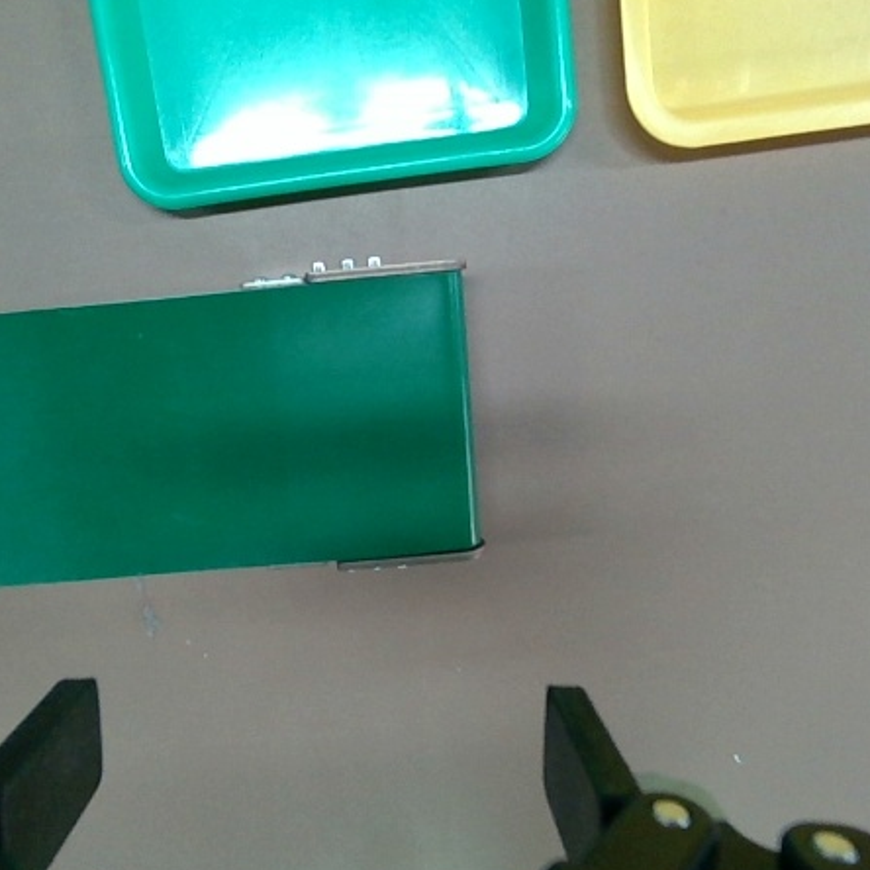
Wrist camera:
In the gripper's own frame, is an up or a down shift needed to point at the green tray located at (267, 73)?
up
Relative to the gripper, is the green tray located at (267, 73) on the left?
yes
